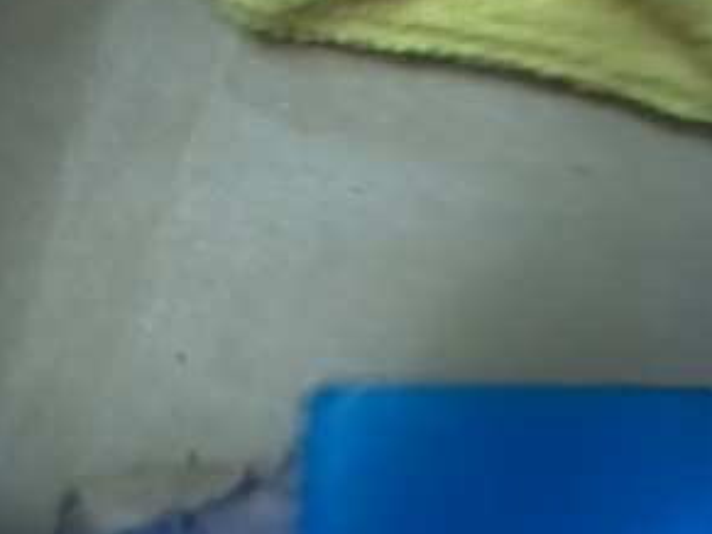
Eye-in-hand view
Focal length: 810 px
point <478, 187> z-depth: 7 cm.
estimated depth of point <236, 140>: 7 cm.
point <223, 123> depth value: 8 cm.
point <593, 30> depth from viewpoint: 7 cm.
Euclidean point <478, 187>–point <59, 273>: 4 cm.
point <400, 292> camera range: 7 cm.
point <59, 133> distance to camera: 7 cm.
